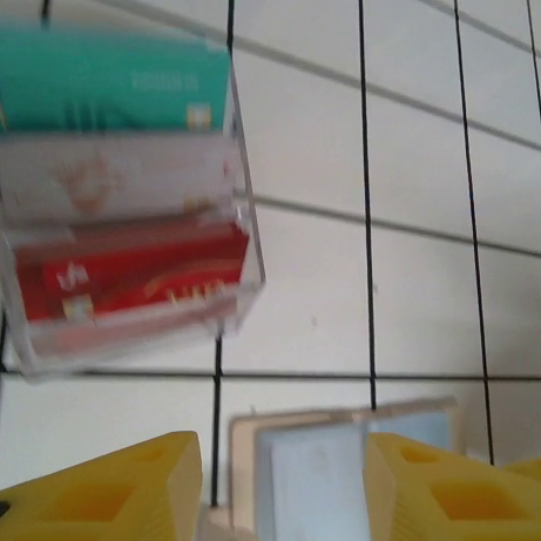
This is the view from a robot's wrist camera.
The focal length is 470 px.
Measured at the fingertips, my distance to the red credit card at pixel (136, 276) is 11 cm.
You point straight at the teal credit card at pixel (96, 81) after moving 7 cm left and 6 cm up.
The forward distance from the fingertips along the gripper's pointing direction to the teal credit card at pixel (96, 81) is 12 cm.
